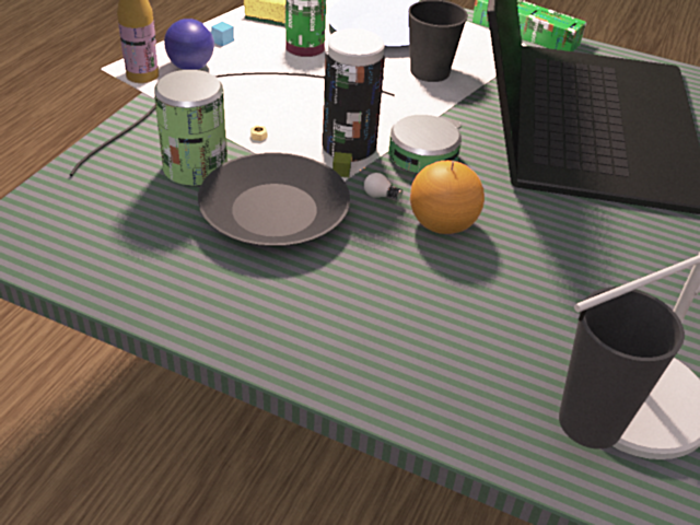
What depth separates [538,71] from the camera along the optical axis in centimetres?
114.3

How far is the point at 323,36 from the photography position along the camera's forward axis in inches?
45.62

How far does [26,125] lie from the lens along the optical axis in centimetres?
207.8

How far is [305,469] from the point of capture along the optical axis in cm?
137.7

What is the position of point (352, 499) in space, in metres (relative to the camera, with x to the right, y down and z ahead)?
(0.004, 0.384, 1.341)

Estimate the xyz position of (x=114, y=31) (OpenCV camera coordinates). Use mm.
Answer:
(-704, -691, 2468)

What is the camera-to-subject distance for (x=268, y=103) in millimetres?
1068

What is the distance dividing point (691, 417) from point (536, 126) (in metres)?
0.45

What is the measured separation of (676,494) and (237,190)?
0.54 metres

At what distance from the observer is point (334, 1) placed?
1.30 m

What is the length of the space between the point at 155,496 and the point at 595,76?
926mm

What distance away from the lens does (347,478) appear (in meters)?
1.37

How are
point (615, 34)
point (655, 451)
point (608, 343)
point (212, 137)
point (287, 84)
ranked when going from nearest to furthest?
point (608, 343) < point (655, 451) < point (212, 137) < point (287, 84) < point (615, 34)

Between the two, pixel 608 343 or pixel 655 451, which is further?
pixel 655 451

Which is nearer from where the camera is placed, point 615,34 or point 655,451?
point 655,451

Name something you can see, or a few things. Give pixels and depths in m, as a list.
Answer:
- cube (342, 164): 0.946 m
- cup (434, 39): 1.079 m
- ball (188, 44): 1.070 m
- jar (352, 93): 0.913 m

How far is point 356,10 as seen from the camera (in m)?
1.26

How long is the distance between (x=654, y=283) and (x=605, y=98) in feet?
1.13
